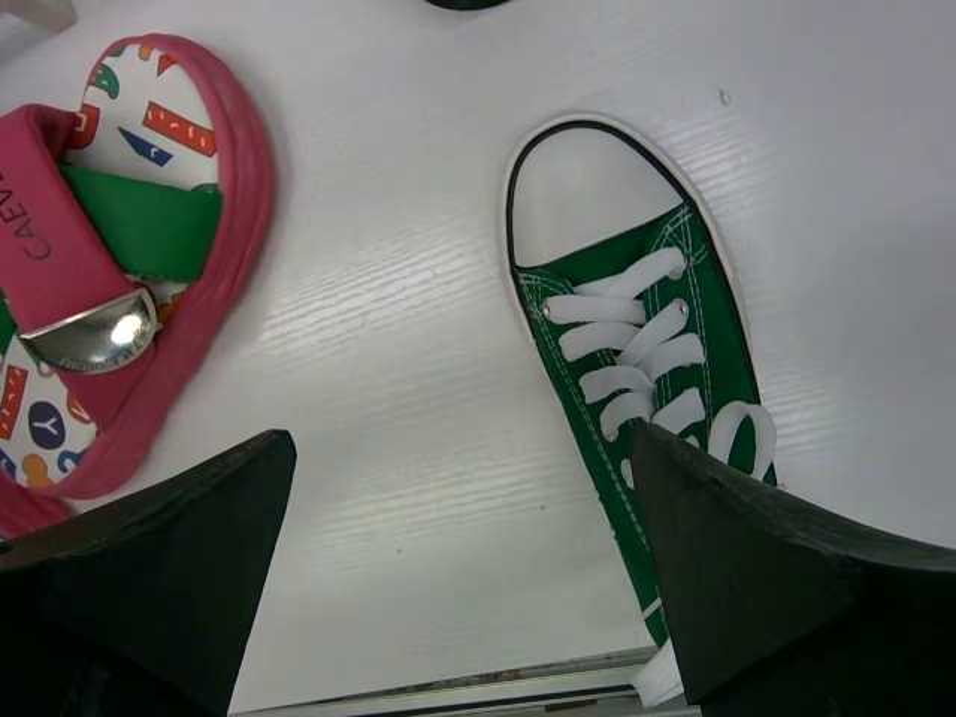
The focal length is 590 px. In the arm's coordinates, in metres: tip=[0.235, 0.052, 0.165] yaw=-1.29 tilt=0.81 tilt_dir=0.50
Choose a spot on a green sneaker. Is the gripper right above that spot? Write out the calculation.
Green sneaker: pixel (622, 275)
Spot straight below the gripper: (537, 376)
Gap right in the image: about 0.040 m
Gap up in the image: about 0.045 m
Image right, in the arm's axes = (cos(yaw), sin(yaw)) = (cos(-1.29), sin(-1.29)) = (0.277, -0.961)
Image up, in the arm's axes = (-sin(yaw), cos(yaw)) = (0.961, 0.277)
Move = gap right * image right + gap up * image up = 0.040 * (0.277, -0.961) + 0.045 * (0.961, 0.277) = (0.054, -0.026) m
Goal = tip + move = (0.235, 0.052) + (0.054, -0.026) = (0.289, 0.026) m
Length of the move = sqrt(0.054^2 + (-0.026)^2) = 0.060 m
Lined up (within 0.02 m)? 0.060 >= 0.02, so no
